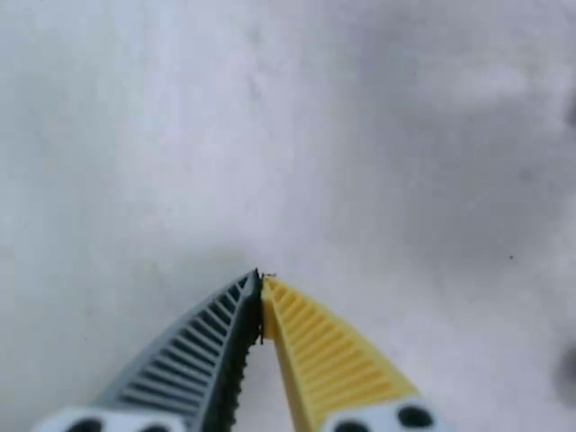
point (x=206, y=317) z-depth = 0.107 m
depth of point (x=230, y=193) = 0.155 m
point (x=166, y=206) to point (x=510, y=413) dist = 0.140 m
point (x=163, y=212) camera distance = 0.156 m
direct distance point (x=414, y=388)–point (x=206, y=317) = 0.054 m
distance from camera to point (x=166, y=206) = 0.157 m
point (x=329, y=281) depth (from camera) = 0.145 m
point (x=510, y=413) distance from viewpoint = 0.133 m
